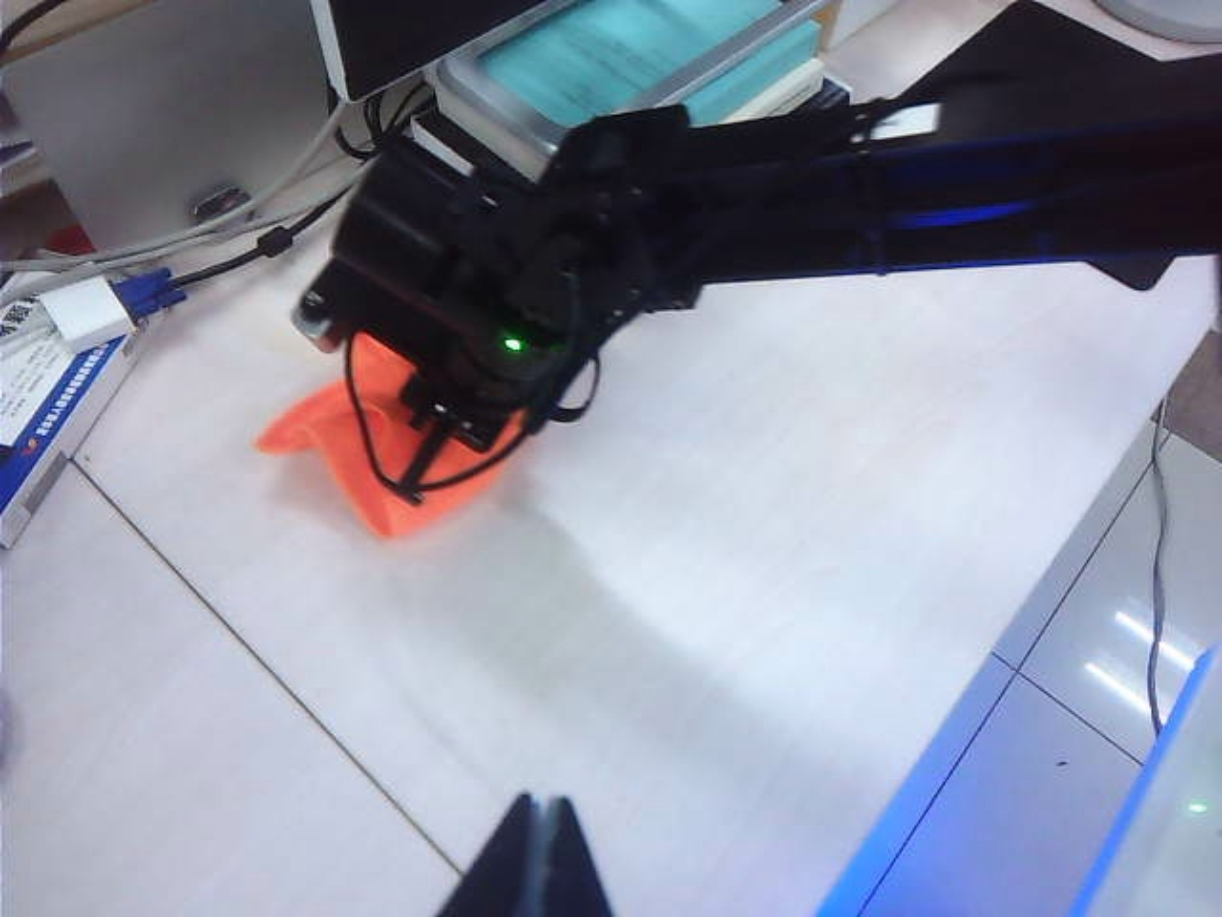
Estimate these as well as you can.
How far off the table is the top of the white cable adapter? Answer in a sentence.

Its top is 37 millimeters up.

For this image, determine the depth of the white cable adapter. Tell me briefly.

Estimated at 551 millimeters.

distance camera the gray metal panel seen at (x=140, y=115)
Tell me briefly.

Somewhere near 549 millimeters.

